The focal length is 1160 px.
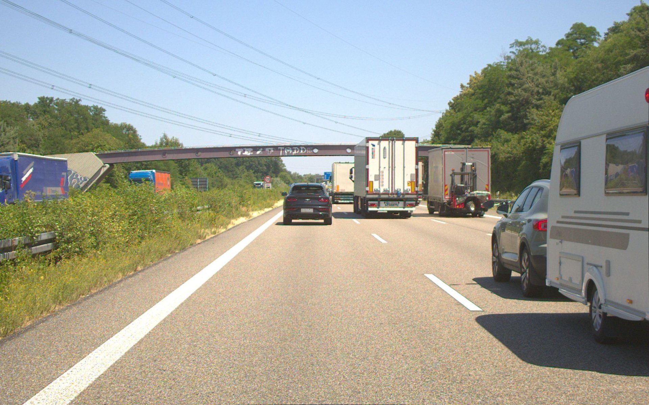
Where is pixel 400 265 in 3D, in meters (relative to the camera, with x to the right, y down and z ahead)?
(1.51, 1.29, 22.45)

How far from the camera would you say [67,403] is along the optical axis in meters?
8.16

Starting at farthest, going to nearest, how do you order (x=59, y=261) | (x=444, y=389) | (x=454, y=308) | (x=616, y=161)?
1. (x=59, y=261)
2. (x=454, y=308)
3. (x=616, y=161)
4. (x=444, y=389)

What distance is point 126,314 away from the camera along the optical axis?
13.7 metres

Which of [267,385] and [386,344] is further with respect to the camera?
[386,344]

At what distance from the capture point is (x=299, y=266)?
2187 cm

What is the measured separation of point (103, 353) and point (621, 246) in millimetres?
4833

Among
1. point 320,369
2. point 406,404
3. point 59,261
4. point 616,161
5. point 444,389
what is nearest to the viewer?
point 406,404

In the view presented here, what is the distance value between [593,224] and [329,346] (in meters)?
2.98

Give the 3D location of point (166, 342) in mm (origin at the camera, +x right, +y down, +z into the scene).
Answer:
(-1533, 1404, 11366)

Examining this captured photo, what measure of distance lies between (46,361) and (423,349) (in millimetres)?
3426

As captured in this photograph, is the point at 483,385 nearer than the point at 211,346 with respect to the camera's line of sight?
Yes

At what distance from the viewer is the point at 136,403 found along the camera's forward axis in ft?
26.8

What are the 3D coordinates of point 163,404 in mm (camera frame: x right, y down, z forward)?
(-1113, 1437, 8122)

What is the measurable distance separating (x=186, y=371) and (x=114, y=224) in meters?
13.1

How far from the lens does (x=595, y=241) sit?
37.6 ft

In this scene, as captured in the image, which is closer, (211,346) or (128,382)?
(128,382)

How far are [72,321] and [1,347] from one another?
85.0 inches

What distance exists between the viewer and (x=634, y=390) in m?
8.68

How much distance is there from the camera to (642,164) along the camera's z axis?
32.4 ft

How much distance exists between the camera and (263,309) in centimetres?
1433

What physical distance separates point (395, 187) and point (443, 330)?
43645 mm

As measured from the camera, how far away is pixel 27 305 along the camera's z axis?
43.7 feet
